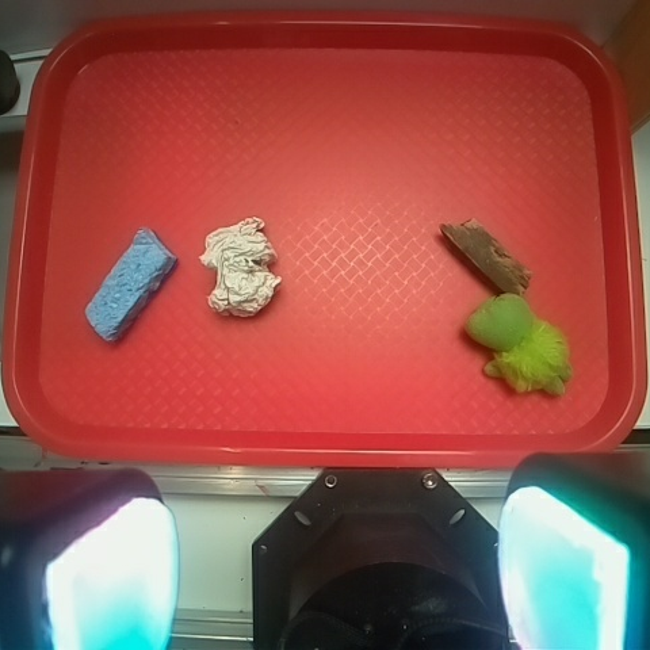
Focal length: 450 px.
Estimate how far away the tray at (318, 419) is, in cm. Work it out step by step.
True size ≈ 42.4 cm
Edges: (13, 234), (637, 246)
Size in the image = √((637 - 13)² + (246 - 234)²) = 624 px
Distance from the camera = focal length × true size / size in the image = 450 × 42.4 / 624 = 30.6 cm
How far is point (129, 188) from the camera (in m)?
0.31
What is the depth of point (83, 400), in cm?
29.7
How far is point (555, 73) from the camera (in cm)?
31.1
